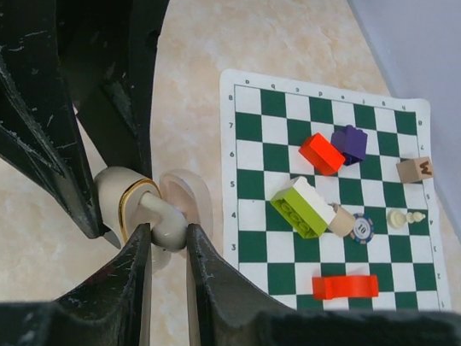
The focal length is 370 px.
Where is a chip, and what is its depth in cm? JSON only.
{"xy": [363, 232], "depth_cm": 47.8}
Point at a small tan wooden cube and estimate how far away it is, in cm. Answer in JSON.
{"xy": [416, 171], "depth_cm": 49.6}
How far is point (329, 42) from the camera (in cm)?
53.8
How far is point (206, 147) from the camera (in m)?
0.443
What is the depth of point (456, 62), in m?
0.493
